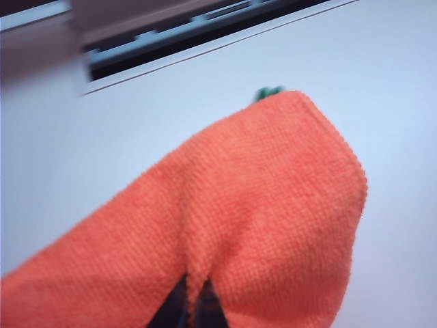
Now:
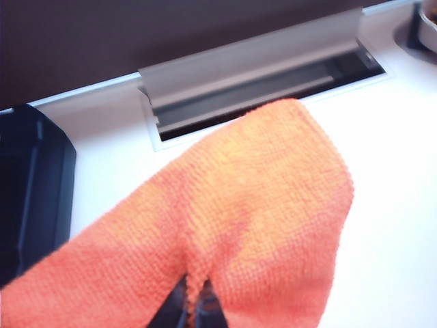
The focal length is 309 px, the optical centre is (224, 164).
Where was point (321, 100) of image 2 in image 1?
[309, 18]
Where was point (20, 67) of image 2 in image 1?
out of view
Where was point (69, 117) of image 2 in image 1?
out of view
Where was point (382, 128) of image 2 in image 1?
[395, 42]
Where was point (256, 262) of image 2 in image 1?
moved
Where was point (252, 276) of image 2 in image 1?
moved
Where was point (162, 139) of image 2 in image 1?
[94, 78]
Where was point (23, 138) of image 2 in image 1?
out of view
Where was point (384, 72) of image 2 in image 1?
out of view
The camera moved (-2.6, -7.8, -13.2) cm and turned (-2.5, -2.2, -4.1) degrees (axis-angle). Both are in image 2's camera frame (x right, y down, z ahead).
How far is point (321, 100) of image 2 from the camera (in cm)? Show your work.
Same point in image 1: (309, 18)
Lens distortion: small
Without the rotation = (309, 18) rotated by (2.5, 2.2, 4.1) degrees = (335, 6)
Parallax in y = 6 - 100 = -94 px
Pixels from centre = 6 - 164 = -158 px
Depth = (focal length * move down - pixels from centre * move ahead) / parallax = (309 * (-7.8) - (-158) * (-13.2)) / (-94) = (-2410.2 - 2085.6) / (-94) = -4495.8 / (-94) = 47.8 cm
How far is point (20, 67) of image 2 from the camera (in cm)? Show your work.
Same point in image 1: out of view, so can't triangulate
Depth by eye: about 43.4 cm
